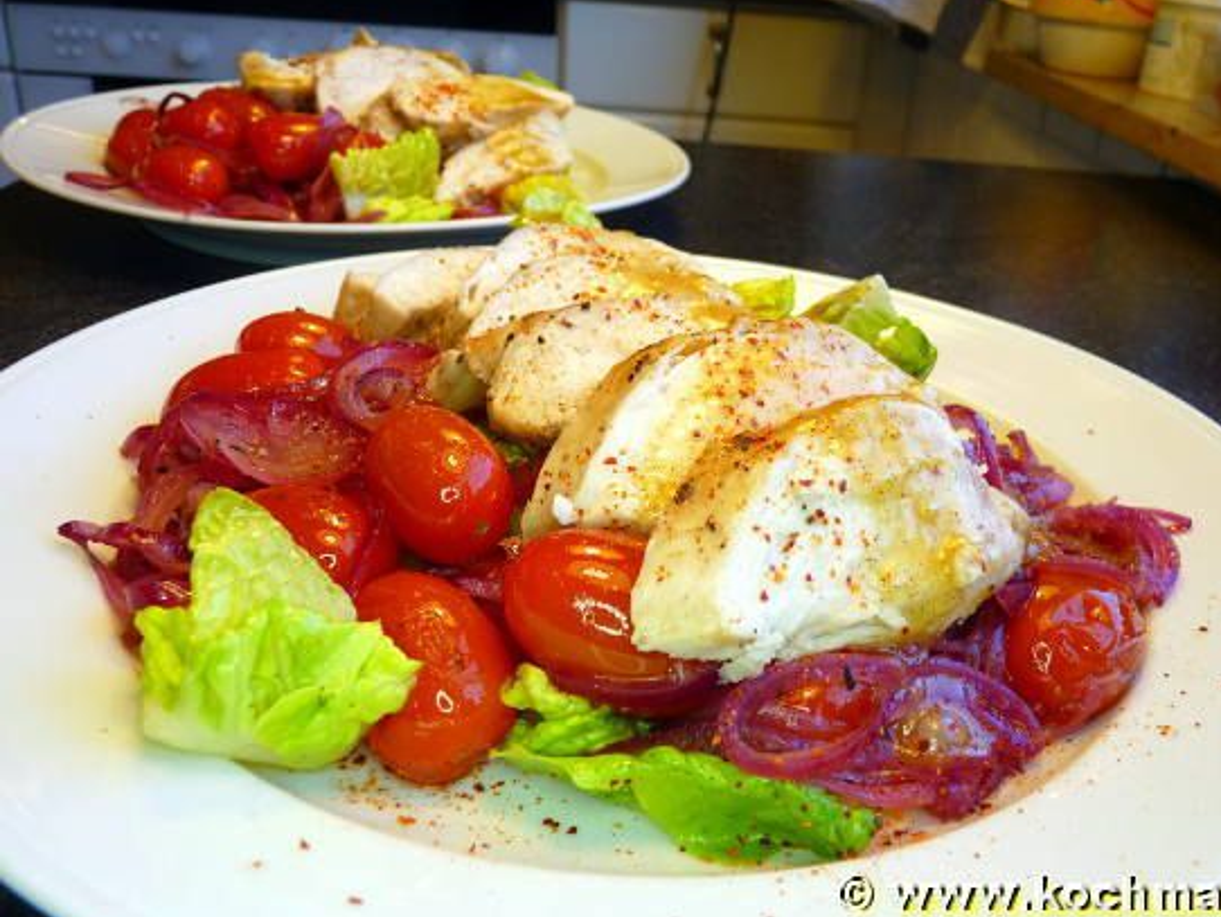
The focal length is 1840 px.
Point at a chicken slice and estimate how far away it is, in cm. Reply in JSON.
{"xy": [825, 541], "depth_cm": 28.4}
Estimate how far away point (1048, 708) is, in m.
0.297
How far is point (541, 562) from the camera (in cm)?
29.2
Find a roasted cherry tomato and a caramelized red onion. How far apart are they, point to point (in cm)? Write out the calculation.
Roasted cherry tomato: pixel (593, 622), depth ≈ 28.5 cm
Caramelized red onion: pixel (890, 737), depth ≈ 28.5 cm
Difference in the image plane ≈ 4.9 cm
Depth difference = 28.5 - 28.5 = 0.0 cm
Total distance = √(difference in the image plane² + depth difference²) = √(4.9² + 0.0²) = 4.9 cm
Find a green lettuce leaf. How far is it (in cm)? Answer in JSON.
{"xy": [674, 782], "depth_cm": 26.8}
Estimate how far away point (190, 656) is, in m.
0.260
